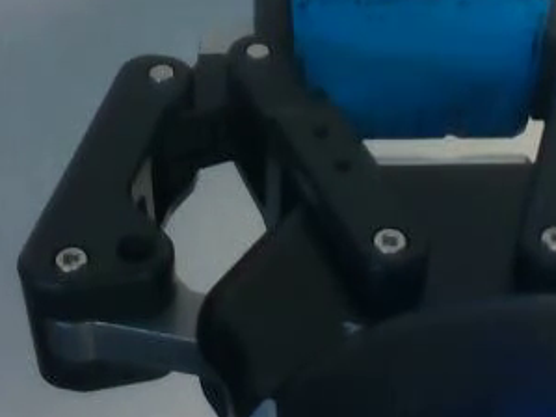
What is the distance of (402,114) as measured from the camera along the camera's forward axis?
197mm

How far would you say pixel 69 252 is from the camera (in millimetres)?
152

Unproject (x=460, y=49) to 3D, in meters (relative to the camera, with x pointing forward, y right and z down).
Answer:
(0.188, 0.030, -0.027)

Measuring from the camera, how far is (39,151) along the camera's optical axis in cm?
36.2

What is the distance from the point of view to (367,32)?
18.6cm

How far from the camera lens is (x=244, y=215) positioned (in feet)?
1.25

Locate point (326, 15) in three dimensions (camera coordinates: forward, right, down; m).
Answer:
(0.184, 0.008, -0.032)

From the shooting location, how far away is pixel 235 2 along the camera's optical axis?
1.078 ft

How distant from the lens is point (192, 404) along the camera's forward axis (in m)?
0.44

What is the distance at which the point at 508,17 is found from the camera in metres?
0.18

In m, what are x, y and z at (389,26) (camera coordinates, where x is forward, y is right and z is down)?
(0.186, 0.018, -0.030)

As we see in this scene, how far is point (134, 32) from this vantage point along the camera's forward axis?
0.33 m
